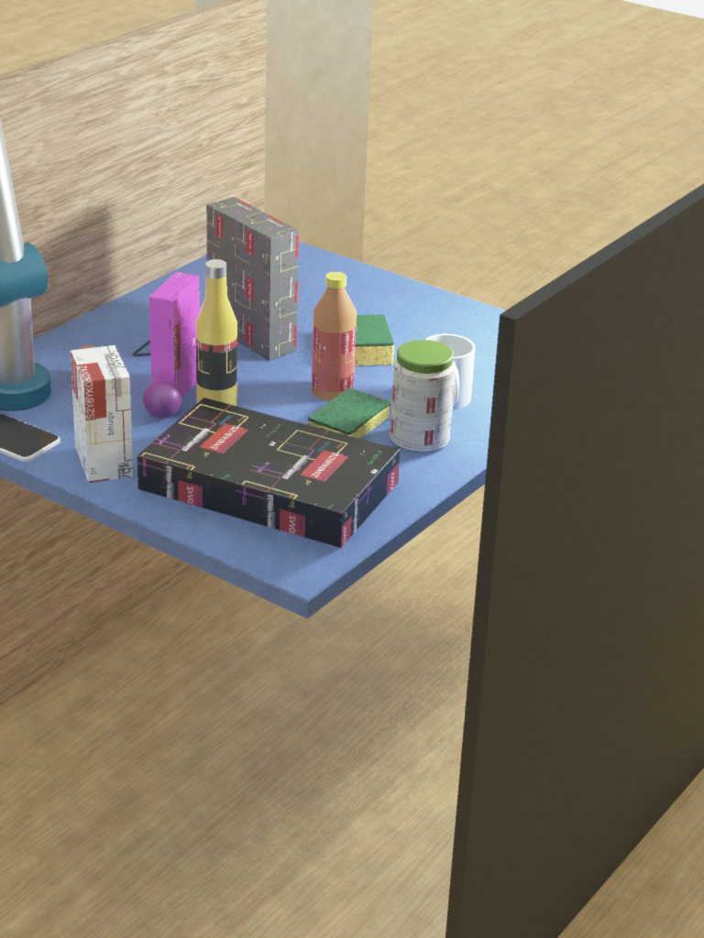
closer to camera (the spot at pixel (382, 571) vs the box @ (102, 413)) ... box @ (102, 413)
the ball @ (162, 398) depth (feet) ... 8.5
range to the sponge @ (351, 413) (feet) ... 8.5
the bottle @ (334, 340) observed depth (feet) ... 8.6
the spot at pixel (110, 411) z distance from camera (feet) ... 7.9
